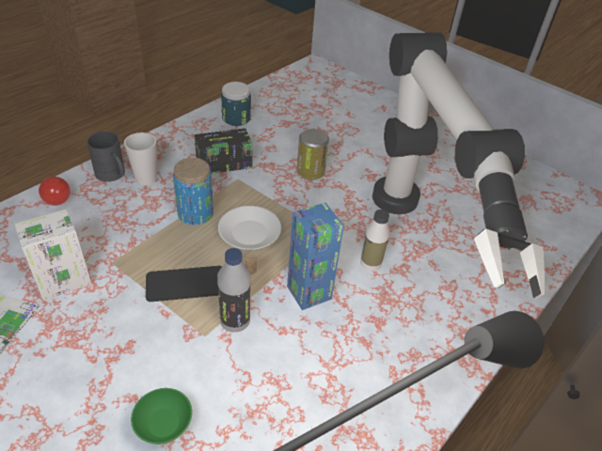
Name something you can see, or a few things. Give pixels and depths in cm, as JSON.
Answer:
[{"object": "jar", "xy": [236, 103], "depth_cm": 150.6}, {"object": "bowl", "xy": [161, 415], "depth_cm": 93.7}, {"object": "cup", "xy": [142, 158], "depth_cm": 129.2}]

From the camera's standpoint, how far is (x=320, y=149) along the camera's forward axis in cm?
134.7

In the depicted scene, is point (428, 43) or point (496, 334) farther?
point (428, 43)

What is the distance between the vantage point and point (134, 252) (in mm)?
1199

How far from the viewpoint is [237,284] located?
38.50 inches

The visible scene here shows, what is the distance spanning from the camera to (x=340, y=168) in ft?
4.778

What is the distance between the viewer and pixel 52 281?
1.074 metres

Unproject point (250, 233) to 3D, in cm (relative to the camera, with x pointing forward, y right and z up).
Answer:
(125.8, -11.3, -1.8)

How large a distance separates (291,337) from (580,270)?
3.256 ft

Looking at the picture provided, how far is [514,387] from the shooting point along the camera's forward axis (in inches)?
74.68

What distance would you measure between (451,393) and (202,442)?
443 millimetres

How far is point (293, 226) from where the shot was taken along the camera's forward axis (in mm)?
1032

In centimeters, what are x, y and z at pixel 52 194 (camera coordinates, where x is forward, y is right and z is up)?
(124.2, -55.1, 6.8)

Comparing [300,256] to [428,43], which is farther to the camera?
[428,43]

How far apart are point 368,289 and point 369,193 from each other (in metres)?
0.312

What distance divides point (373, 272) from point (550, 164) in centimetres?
66.3

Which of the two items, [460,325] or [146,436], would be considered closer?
[146,436]

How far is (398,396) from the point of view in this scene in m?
0.997
